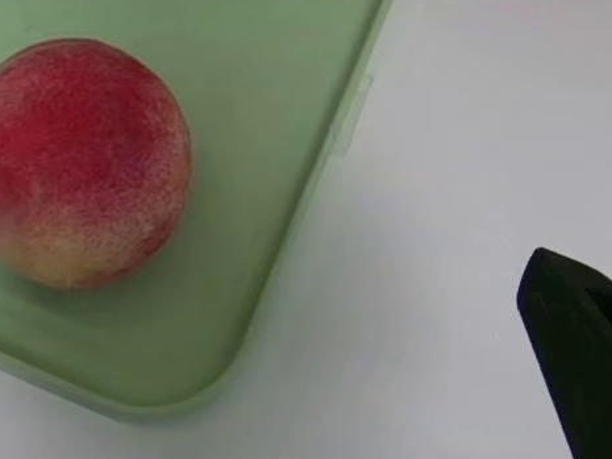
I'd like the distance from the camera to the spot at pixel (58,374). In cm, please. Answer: 27.8 cm
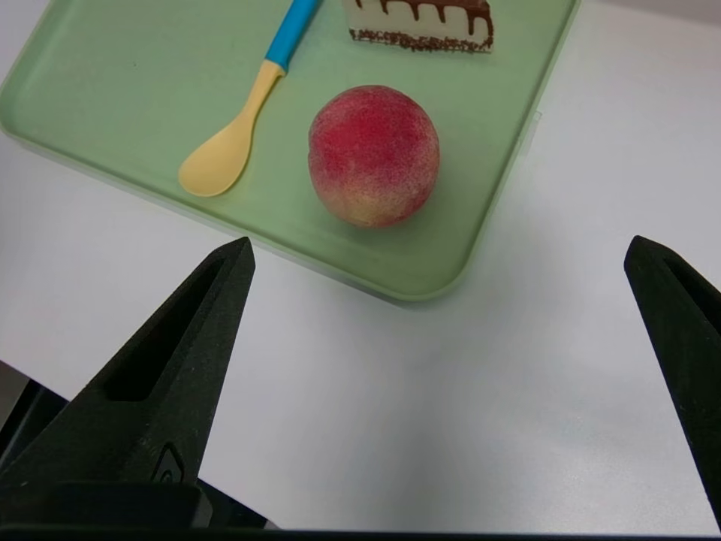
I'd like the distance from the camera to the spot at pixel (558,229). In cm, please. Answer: 27.3 cm
